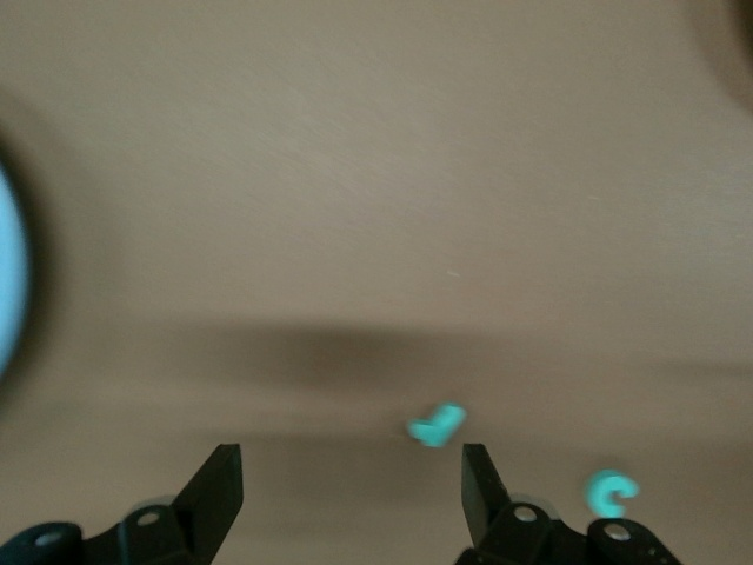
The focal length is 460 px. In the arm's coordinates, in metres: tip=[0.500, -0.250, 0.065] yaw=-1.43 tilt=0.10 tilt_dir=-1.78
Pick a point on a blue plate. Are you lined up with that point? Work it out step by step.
Blue plate: pixel (14, 244)
Spot straight below the gripper: (346, 391)
Offset right in the image ≈ -0.139 m
Offset up in the image ≈ 0.079 m
Image right, in the arm's axes = (cos(yaw), sin(yaw)) = (cos(-1.43), sin(-1.43)) = (0.140, -0.990)
Image up, in the arm's axes = (-sin(yaw), cos(yaw)) = (0.990, 0.140)
Move = offset right × image right + offset up × image up = -0.139 × (0.140, -0.990) + 0.079 × (0.990, 0.140) = (0.059, 0.149) m
Goal = tip + move = (0.500, -0.250) + (0.059, 0.149) = (0.559, -0.101) m
Length of the move = √(0.059² + 0.149²) = 0.160 m
Lined up (within 0.02 m)? 0.160 ≥ 0.02, so no
